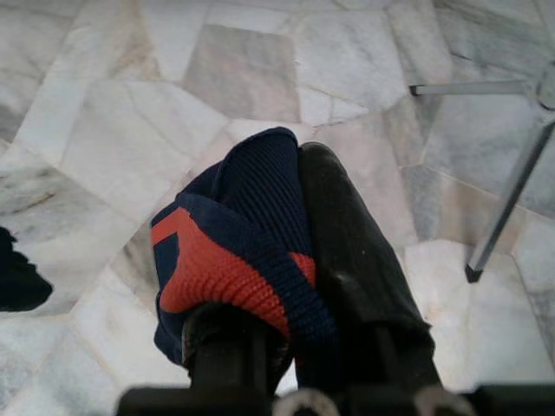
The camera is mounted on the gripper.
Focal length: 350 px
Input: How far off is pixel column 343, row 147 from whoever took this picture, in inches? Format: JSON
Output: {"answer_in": 31.7}
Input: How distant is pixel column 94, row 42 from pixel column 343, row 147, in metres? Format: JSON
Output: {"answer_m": 0.671}
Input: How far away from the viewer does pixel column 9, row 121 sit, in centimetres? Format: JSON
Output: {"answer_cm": 79.8}
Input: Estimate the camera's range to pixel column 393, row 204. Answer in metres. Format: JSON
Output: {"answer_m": 0.767}
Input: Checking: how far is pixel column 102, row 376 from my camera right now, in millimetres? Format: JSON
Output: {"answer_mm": 635}
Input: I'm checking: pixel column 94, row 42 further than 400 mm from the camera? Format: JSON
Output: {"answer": true}
